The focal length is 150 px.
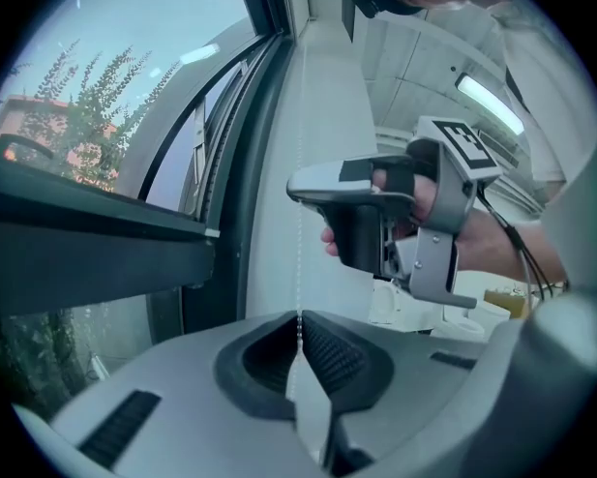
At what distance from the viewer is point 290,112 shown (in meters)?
0.279

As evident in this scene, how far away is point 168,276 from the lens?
14.2 centimetres

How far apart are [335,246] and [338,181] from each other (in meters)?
0.068

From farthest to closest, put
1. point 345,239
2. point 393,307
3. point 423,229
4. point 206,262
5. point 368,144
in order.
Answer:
point 393,307 > point 368,144 > point 206,262 > point 345,239 > point 423,229

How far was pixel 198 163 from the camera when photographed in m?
0.229

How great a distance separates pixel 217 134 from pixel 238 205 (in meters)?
0.141

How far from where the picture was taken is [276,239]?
259 millimetres

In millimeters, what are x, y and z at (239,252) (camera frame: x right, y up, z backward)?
(-96, -21, -227)

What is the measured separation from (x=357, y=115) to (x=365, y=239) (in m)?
0.309

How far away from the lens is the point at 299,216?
10.12 inches

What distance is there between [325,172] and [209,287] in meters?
0.257

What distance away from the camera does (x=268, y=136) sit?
27.3 cm

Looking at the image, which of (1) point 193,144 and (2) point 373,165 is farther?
(1) point 193,144

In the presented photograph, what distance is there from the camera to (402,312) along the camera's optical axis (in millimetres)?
1518

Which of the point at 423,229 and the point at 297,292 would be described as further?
the point at 297,292

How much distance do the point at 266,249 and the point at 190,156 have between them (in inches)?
10.63

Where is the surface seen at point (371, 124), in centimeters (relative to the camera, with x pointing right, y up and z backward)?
(15.8, 25.1, -25.1)

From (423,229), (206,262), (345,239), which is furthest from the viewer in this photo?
(206,262)

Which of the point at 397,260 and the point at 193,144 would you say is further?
the point at 193,144

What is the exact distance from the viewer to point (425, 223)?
8.1 centimetres

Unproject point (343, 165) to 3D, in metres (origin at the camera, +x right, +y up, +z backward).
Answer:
(0.035, 0.058, -0.106)

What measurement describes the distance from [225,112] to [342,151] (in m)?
0.240

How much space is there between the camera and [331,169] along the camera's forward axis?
111mm
